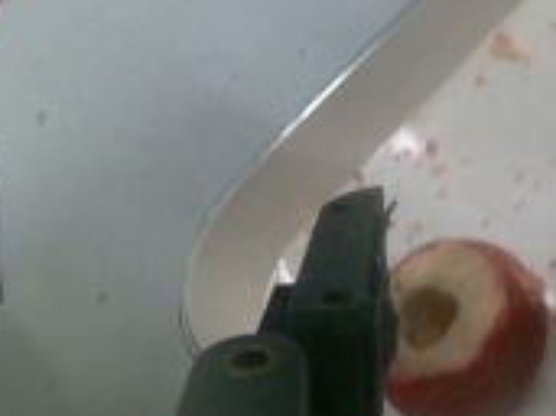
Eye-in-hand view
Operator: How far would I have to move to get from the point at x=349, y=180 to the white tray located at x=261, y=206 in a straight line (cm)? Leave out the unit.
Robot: 2.0
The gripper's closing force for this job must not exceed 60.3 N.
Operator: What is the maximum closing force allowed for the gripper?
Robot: 60.3 N
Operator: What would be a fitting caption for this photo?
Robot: A dark gripper beside a hollowed red apple on a crumb-strewn white surface.
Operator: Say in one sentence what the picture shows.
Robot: The picture shows a dark gripper next to a partly hollowed red fruit, with a curved white rim and scattered crumbs around them.
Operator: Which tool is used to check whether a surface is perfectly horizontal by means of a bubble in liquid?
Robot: A spirit level is used to check that a surface is horizontal.
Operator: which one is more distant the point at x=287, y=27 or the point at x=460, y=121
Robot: point at x=287, y=27
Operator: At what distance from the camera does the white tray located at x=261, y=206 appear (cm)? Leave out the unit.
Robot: 15.6
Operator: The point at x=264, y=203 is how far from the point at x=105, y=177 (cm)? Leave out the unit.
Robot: 8.1
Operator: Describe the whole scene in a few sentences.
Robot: A dark greenish gripper reaches up from the bottom of the view, next to a red apple-like fruit with a hollow in its pale flesh. A curved white rim runs diagonally across the picture, separating a pale grey-blue surface from a white one. Small crumbs and specks are scattered around.
